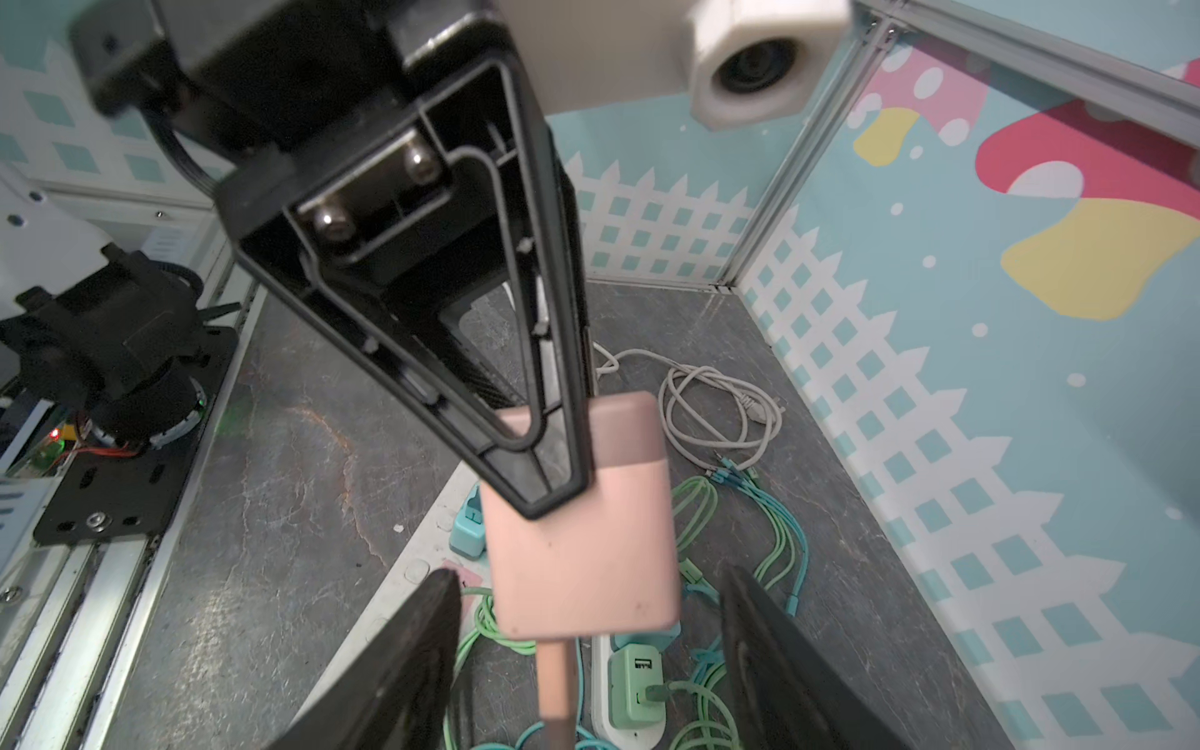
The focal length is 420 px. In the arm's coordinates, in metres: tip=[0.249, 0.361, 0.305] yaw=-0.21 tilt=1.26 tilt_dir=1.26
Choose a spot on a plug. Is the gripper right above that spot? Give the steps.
Plug: at (585, 552)
Going straight down, the gripper lands at: (584, 598)
Error right in the image ≈ -0.004 m
Error up in the image ≈ 0.003 m
Image right, in the arm's axes = (cos(yaw), sin(yaw)) = (cos(-0.21), sin(-0.21)) = (0.978, -0.208)
Image up, in the arm's axes = (-sin(yaw), cos(yaw)) = (0.208, 0.978)
Move = error right × image right + error up × image up = -0.004 × (0.978, -0.208) + 0.003 × (0.208, 0.978) = (-0.003, 0.004) m
Target = tip + move = (0.249, 0.361) + (-0.003, 0.004) = (0.246, 0.365) m
Distance to move = √((-0.003)² + 0.004²) = 0.005 m
Lined up (within 0.02 m)? 0.005 < 0.02, so yes
